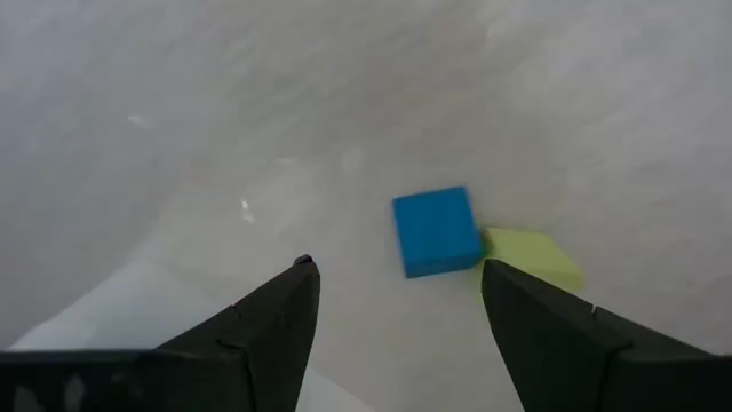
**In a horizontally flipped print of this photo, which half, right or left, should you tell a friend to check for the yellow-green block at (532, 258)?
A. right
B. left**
B

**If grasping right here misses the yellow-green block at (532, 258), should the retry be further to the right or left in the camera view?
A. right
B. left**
A

